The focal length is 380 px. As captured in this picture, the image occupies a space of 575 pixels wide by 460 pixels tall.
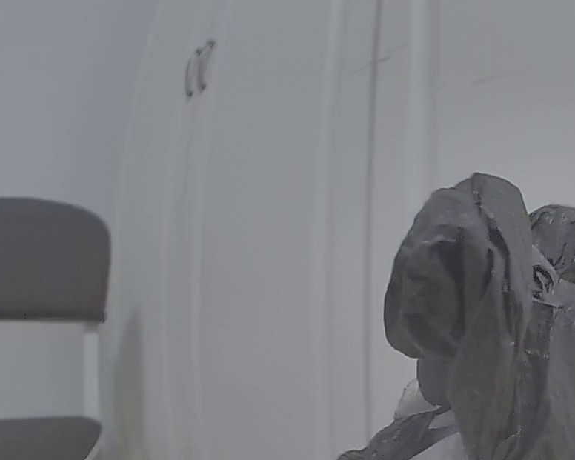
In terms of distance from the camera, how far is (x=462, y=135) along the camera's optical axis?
1.142 ft

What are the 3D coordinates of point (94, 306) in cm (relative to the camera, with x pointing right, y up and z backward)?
(-33.3, -10.8, -65.7)

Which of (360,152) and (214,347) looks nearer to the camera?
(360,152)

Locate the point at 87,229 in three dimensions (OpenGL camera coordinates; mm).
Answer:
(-352, 17, -698)

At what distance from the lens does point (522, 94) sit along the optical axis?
313mm

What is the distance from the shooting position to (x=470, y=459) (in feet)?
0.25

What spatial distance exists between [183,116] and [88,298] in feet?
1.22

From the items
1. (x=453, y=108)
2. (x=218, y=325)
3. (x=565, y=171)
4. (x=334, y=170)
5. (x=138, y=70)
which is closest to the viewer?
(x=565, y=171)

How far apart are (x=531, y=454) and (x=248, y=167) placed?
554 mm

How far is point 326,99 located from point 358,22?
0.11 meters

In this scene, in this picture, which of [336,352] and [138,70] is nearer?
[336,352]

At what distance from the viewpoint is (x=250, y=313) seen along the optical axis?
53.0 centimetres

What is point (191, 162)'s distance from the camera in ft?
2.39

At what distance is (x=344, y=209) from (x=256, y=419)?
0.30 metres

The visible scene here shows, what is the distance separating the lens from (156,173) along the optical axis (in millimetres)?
842

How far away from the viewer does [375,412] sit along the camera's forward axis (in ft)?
1.16

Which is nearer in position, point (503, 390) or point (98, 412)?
point (503, 390)

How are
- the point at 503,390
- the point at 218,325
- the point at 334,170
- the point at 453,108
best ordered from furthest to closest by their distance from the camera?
1. the point at 218,325
2. the point at 334,170
3. the point at 453,108
4. the point at 503,390

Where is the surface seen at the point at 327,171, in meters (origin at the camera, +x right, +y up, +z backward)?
(0.045, 0.069, -0.469)

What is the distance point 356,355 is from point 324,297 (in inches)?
3.08

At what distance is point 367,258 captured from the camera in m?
0.40

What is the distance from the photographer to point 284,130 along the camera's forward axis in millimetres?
547

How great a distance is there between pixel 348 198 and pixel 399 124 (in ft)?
0.31
